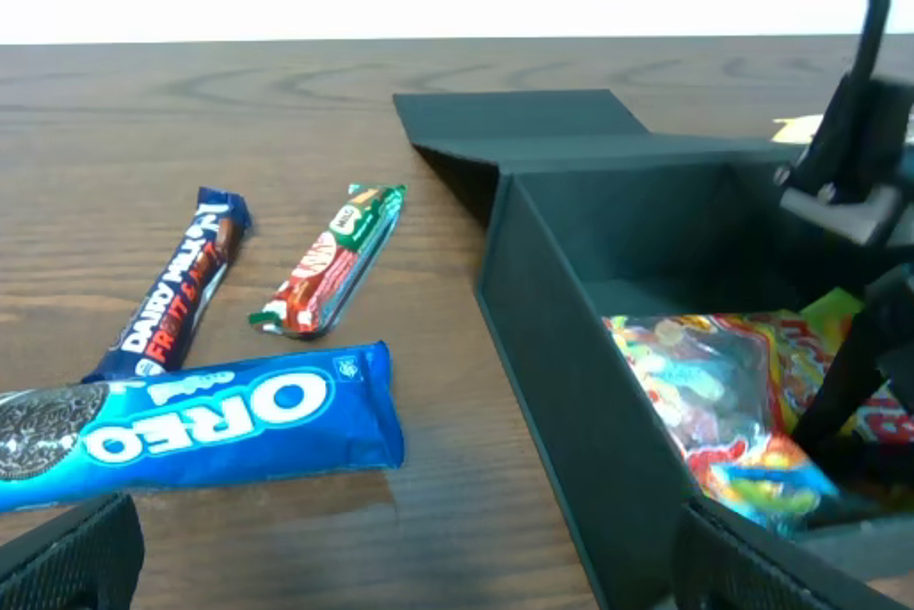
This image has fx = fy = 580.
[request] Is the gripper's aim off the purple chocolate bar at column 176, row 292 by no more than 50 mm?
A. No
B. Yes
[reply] A
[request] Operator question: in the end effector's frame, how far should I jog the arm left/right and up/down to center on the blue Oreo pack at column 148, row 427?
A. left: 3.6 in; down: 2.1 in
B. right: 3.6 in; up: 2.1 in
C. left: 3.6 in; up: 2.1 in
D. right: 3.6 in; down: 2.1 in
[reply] A
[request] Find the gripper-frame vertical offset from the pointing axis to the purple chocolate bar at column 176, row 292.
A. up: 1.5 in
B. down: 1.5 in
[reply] B
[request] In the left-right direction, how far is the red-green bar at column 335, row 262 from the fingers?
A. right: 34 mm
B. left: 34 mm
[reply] B
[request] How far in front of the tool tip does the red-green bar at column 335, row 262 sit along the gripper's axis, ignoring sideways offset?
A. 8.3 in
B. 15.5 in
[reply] A
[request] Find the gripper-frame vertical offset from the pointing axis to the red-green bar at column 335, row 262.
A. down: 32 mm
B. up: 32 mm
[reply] A
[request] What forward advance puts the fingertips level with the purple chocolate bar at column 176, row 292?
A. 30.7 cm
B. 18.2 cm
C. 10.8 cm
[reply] B
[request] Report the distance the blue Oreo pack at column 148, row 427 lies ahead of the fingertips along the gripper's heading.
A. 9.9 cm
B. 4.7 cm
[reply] A
